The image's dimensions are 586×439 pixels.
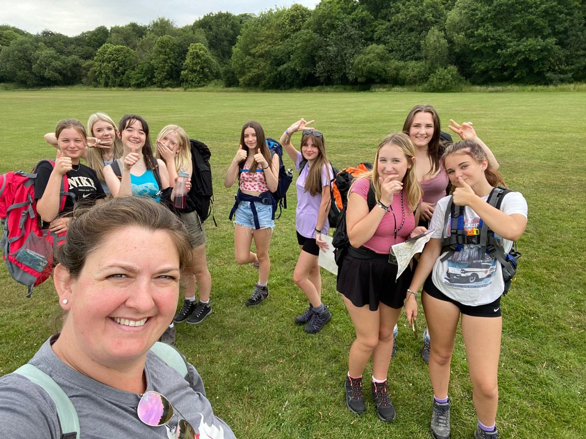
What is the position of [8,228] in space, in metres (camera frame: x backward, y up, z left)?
(-3.27, -0.09, 2.59)

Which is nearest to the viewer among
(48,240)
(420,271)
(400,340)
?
(420,271)

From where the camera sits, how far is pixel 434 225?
2.74 meters

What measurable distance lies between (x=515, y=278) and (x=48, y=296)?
6849 mm

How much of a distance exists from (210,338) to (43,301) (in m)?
2.65

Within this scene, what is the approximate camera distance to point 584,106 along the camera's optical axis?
25.4 m

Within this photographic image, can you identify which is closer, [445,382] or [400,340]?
[445,382]

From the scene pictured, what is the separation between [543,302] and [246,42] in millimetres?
79475

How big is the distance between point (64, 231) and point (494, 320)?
3.71m

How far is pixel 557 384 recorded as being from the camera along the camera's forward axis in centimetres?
343

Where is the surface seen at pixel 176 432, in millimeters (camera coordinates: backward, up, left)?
(-1314, -783, 427)

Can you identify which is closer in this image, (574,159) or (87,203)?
(87,203)

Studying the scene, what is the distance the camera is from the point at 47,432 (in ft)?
3.45

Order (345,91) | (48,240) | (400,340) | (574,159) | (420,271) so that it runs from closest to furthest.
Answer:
(420,271)
(48,240)
(400,340)
(574,159)
(345,91)

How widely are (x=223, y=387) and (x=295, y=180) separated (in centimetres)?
792

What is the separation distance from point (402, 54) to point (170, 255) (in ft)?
225

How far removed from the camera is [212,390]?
11.4 feet

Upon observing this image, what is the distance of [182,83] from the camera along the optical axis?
7862cm

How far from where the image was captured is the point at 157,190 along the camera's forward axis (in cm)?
387

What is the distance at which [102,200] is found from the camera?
1.67 metres

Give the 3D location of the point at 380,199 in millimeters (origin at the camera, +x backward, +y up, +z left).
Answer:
(-2629, 145, -640)

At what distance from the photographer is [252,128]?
4.38 m

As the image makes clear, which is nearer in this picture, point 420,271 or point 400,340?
point 420,271
